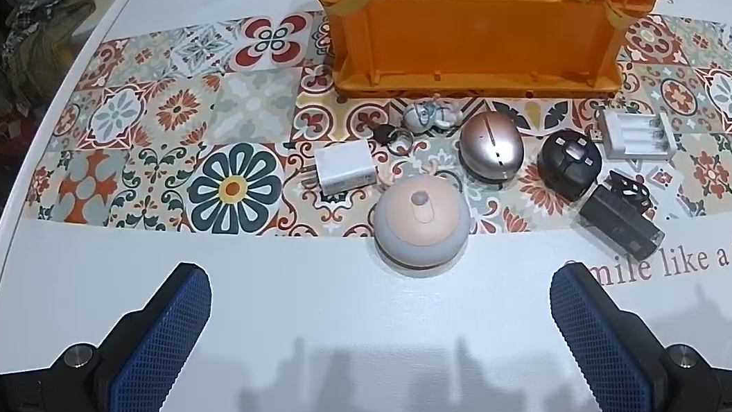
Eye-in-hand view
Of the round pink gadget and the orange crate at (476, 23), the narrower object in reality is the round pink gadget.
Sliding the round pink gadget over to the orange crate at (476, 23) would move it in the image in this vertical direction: up.
